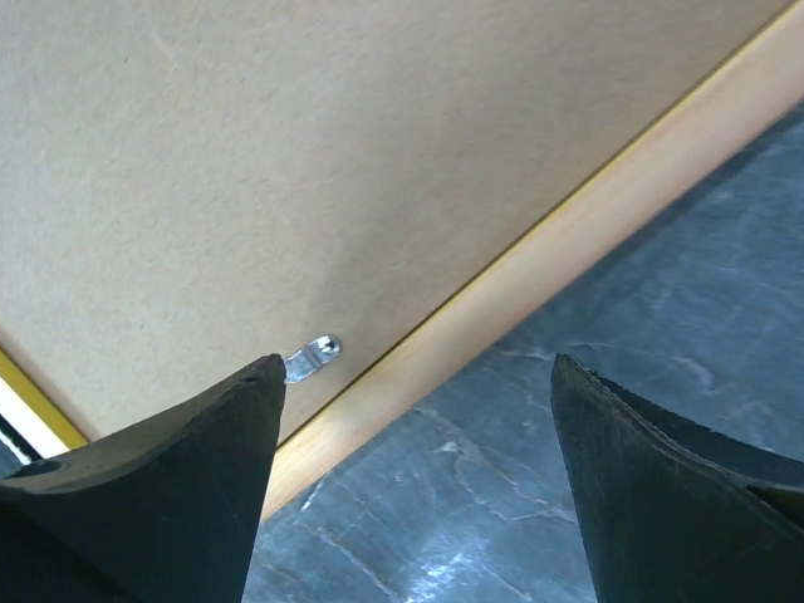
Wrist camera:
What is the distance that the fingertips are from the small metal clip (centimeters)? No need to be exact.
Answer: 4
